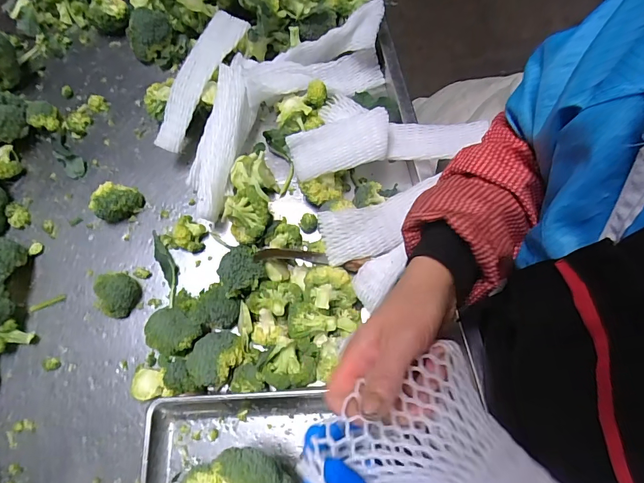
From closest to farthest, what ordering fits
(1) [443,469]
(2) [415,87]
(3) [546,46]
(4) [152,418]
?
(1) [443,469] < (3) [546,46] < (4) [152,418] < (2) [415,87]

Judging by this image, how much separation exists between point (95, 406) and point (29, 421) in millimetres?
89

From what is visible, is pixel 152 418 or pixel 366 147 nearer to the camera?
pixel 152 418

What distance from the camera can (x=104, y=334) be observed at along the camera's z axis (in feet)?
1.837

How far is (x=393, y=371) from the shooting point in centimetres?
25.2

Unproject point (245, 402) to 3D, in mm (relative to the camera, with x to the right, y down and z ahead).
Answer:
(-78, 165, 408)

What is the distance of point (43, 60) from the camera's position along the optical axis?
0.714 metres

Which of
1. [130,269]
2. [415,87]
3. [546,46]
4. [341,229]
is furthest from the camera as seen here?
[415,87]

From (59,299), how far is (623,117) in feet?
2.193

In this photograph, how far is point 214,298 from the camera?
1.682 feet

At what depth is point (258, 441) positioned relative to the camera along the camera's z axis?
0.398 m

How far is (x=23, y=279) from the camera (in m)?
0.609

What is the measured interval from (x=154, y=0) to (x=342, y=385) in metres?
0.744

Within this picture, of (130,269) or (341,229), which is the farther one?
(130,269)

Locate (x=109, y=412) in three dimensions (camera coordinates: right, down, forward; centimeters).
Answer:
(-27.6, 22.2, 52.6)

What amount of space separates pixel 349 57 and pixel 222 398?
1.747 ft

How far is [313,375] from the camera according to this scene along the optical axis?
1.583 feet

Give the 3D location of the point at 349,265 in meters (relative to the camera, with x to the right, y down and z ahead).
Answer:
(0.038, 0.031, 0.524)

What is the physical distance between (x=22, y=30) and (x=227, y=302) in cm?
64.0

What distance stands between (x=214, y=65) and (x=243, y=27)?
0.088 metres

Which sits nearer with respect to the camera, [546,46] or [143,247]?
[546,46]

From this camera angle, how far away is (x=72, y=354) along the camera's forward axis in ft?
1.812

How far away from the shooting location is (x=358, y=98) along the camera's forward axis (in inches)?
23.16
